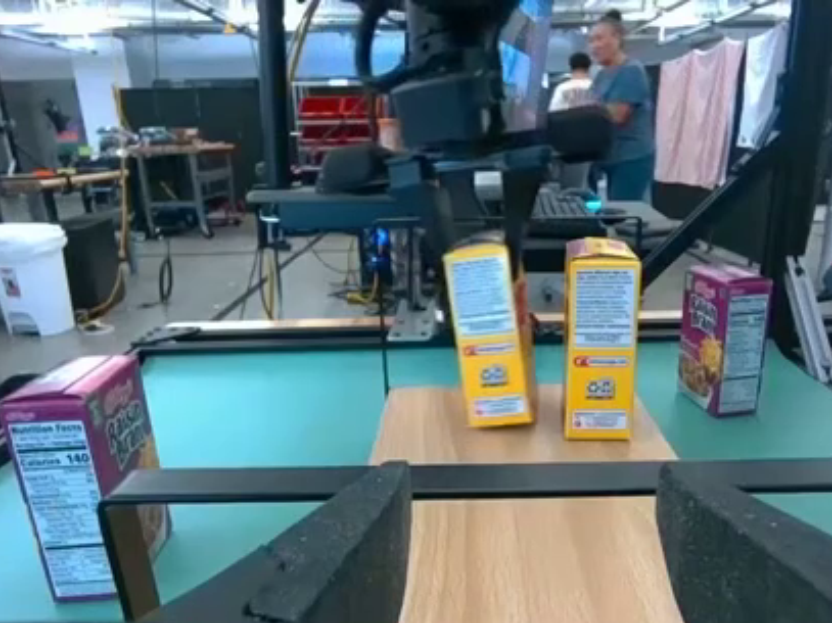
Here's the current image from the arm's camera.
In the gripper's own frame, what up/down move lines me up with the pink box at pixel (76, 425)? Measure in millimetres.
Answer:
83 mm down.
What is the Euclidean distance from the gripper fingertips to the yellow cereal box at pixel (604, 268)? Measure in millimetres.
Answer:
319 mm.
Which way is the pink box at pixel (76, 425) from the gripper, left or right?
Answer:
Left.
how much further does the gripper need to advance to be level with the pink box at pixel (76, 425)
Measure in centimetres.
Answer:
20.7 cm.
